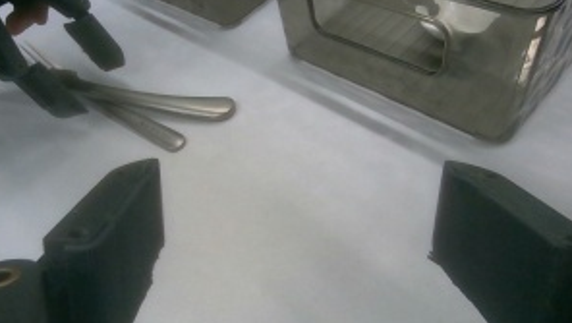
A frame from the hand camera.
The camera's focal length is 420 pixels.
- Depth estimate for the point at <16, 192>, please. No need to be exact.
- 0.26 meters
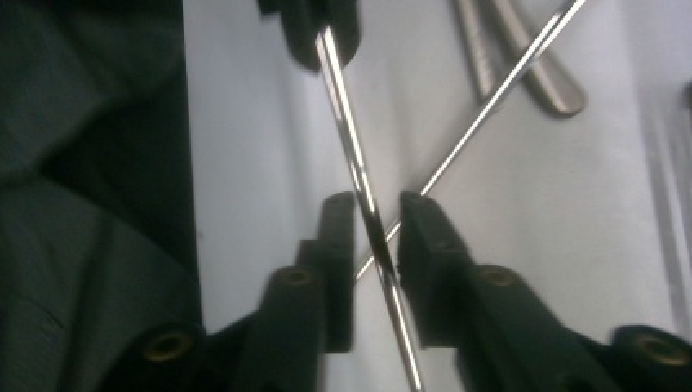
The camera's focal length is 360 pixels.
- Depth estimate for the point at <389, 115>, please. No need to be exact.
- 0.17 meters
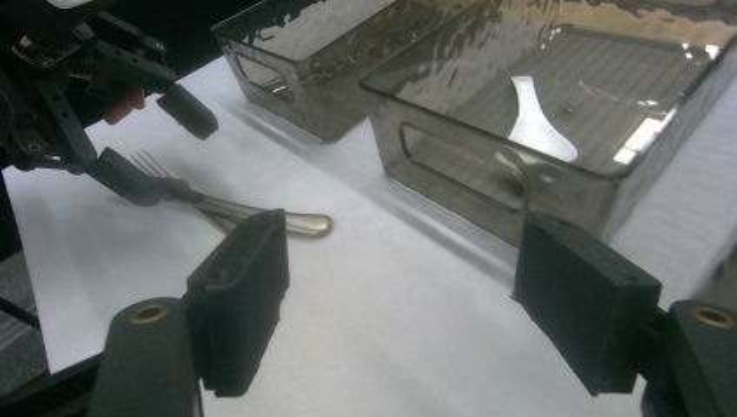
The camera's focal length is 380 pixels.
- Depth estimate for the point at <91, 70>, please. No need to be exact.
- 0.23 meters
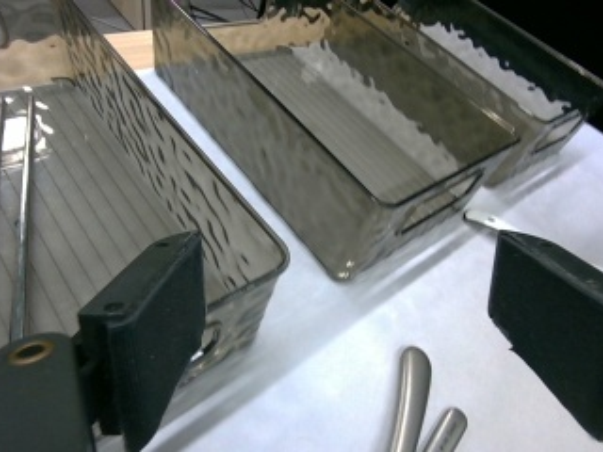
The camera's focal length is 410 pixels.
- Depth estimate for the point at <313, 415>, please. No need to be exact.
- 0.21 meters
